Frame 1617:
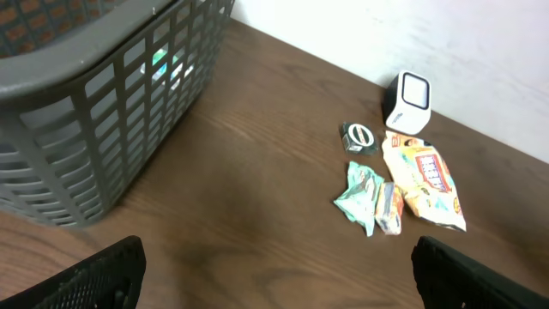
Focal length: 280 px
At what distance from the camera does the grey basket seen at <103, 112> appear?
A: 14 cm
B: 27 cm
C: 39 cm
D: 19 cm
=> D
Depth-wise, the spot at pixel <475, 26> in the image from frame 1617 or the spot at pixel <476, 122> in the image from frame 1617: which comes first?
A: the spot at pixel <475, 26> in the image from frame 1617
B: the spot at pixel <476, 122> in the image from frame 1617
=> A
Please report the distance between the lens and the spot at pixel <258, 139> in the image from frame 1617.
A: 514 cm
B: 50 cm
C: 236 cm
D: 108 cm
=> B
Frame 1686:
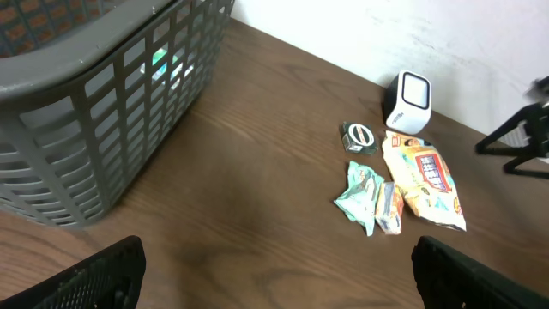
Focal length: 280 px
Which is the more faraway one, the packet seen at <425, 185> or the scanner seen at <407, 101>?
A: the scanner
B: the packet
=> A
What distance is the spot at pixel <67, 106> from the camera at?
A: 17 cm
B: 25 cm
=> A
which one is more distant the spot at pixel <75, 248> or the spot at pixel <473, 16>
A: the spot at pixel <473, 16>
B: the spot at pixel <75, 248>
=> A
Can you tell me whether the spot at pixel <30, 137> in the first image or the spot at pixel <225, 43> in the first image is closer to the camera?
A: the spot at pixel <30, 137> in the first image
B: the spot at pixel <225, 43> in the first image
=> A
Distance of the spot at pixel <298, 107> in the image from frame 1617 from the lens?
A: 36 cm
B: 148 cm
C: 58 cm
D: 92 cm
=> C
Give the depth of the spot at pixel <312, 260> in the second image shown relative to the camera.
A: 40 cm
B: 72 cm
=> A
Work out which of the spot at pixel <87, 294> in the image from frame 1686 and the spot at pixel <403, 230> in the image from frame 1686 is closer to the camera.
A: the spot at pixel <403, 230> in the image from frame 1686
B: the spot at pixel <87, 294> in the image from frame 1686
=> B
